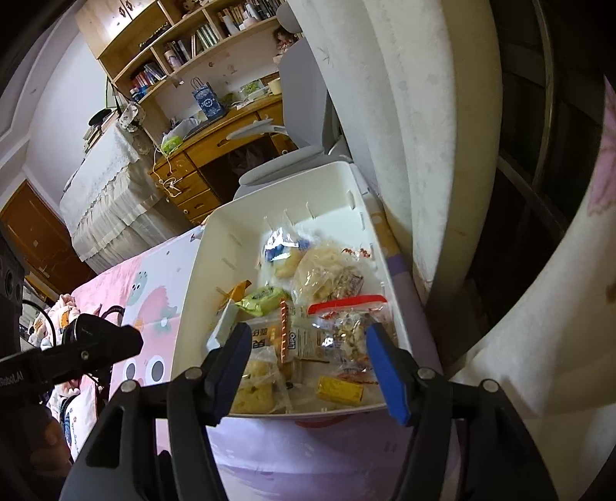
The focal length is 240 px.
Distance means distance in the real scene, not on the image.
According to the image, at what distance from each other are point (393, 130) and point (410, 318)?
20.2 cm

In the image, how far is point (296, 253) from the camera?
0.331 m

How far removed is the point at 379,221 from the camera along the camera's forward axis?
34.9cm

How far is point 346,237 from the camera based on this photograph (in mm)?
353

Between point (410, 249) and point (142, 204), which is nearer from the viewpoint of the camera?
point (410, 249)

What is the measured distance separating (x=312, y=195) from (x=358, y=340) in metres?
0.248

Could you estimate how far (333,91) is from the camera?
41.8cm

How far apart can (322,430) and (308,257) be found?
0.685 ft

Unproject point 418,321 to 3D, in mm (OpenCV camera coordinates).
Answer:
(125, 64, 246)

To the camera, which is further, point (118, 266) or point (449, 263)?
point (118, 266)

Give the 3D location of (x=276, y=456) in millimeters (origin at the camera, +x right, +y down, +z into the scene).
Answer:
(-38, 221, 207)

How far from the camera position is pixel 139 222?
1.388 meters

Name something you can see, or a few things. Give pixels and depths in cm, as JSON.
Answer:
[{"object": "green packet", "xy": [261, 298], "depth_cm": 29.0}, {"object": "small yellow packet", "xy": [339, 389], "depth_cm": 19.7}]

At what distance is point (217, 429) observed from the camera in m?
0.247

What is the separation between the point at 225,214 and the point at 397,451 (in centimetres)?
42.2

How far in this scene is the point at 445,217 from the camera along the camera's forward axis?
131 millimetres

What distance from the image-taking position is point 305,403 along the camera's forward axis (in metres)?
0.208

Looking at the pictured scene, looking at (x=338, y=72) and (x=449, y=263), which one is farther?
(x=338, y=72)
